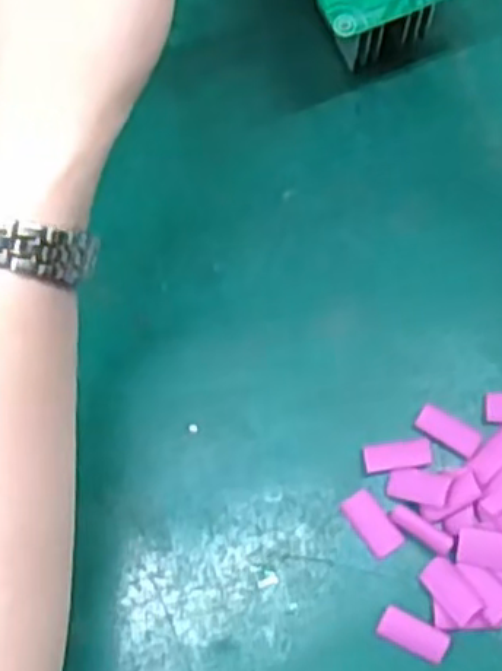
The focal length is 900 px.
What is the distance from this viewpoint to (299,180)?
0.373 metres

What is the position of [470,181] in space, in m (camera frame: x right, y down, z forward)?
(0.091, -0.064, 0.369)

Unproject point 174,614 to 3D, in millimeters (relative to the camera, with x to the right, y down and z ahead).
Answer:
(-28, 102, 326)

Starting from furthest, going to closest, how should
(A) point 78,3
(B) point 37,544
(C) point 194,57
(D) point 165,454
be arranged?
(C) point 194,57, (D) point 165,454, (B) point 37,544, (A) point 78,3

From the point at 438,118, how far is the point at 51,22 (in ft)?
0.619

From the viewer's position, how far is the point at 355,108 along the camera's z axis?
380 mm

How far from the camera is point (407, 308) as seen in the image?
353 mm

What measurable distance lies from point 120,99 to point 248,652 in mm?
195

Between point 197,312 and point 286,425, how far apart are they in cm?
5.9

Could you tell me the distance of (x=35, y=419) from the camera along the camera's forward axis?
26.4 cm

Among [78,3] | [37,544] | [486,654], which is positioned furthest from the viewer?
[486,654]

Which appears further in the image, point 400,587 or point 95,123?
point 400,587

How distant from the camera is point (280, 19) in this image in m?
0.392

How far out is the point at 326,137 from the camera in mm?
378

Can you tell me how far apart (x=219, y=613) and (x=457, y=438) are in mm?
110

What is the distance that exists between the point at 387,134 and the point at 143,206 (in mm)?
106

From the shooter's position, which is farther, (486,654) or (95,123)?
(486,654)

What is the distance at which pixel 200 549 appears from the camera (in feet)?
1.092

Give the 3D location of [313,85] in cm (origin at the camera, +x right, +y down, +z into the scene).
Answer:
(2.7, -10.6, 38.3)

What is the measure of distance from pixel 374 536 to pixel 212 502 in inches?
2.44

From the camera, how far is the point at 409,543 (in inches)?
12.77

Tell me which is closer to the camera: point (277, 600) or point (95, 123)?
point (95, 123)

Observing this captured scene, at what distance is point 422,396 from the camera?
34.0 centimetres
